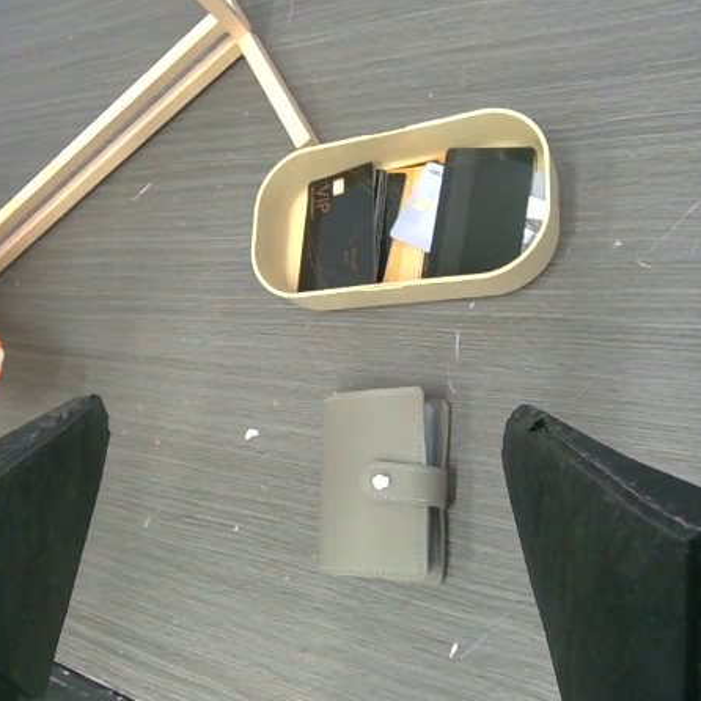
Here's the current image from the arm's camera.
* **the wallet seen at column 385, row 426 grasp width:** 72 millimeters
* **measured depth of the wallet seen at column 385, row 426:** 386 millimeters
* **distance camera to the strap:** 373 millimeters
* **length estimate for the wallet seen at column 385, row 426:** 102 millimeters
